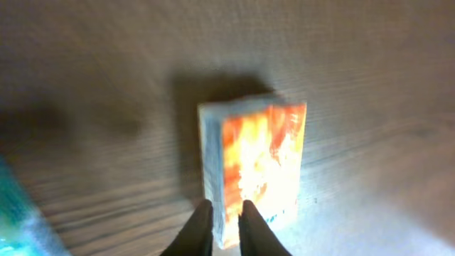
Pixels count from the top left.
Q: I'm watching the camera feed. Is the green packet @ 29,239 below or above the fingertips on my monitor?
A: below
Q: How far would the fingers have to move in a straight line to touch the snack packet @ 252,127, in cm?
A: 3.9
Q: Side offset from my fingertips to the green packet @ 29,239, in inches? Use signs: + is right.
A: -3.2
